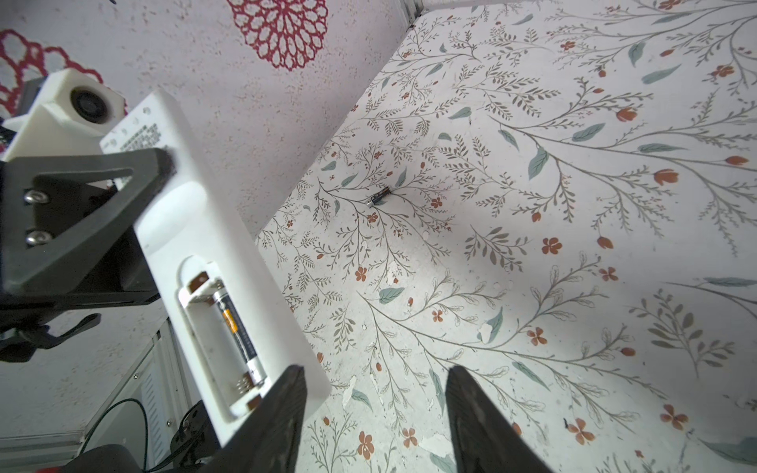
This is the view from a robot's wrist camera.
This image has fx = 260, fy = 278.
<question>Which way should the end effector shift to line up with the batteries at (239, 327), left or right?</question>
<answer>left</answer>
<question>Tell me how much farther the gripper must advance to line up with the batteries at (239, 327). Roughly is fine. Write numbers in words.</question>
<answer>two centimetres</answer>
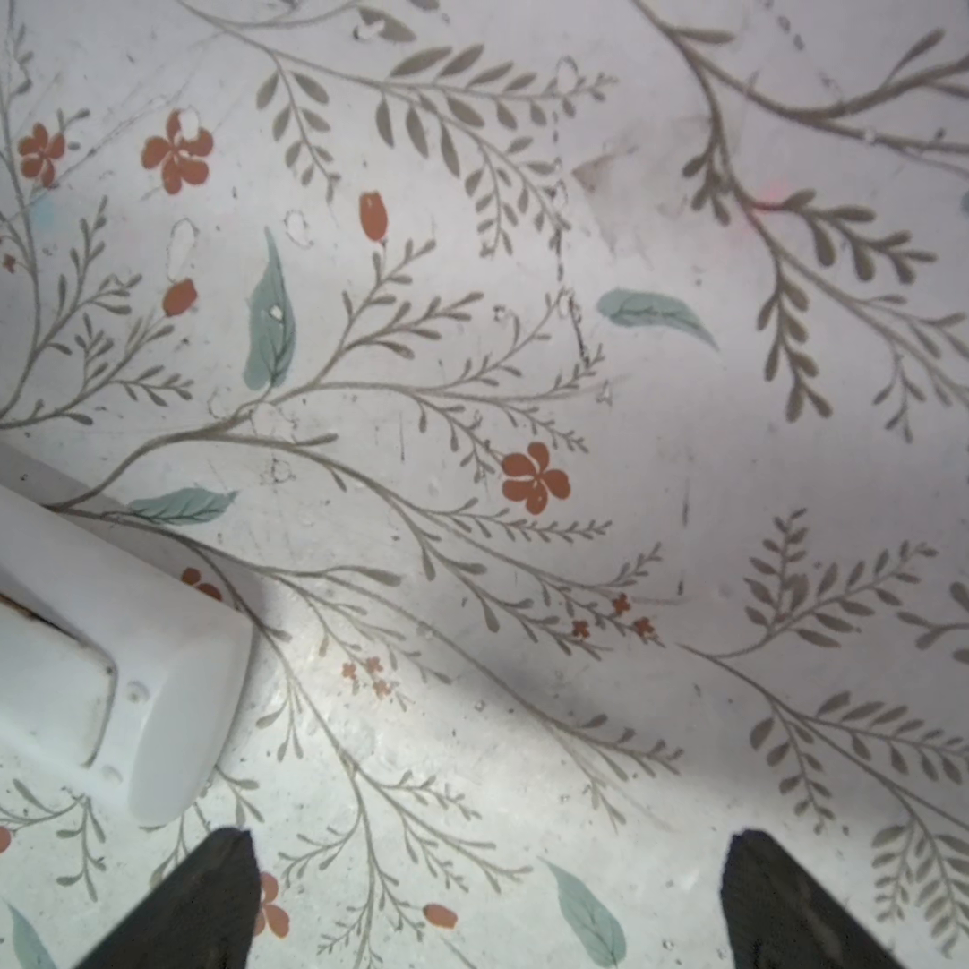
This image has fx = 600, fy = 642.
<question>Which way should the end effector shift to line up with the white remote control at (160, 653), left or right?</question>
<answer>left</answer>
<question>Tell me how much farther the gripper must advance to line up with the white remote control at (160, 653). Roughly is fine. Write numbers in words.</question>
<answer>four centimetres</answer>
